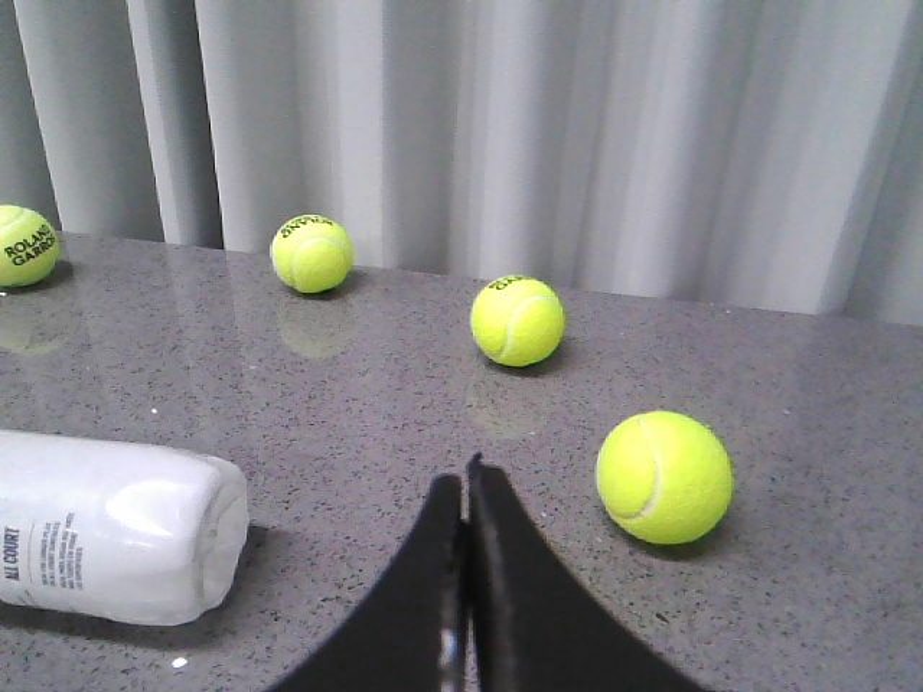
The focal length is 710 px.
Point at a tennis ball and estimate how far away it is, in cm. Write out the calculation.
Position in the image: (665, 476)
Edges: (634, 536), (693, 420)
Span in the image = sqrt((693 - 634)^2 + (536 - 420)^2) = 130 px
Real span ≈ 6.6 cm
Distance = focal length * real span / span in the image = 710 * 6.6 / 130 = 36.0 cm
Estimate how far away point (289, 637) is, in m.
0.31
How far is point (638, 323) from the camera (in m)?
0.60
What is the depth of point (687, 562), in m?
0.36
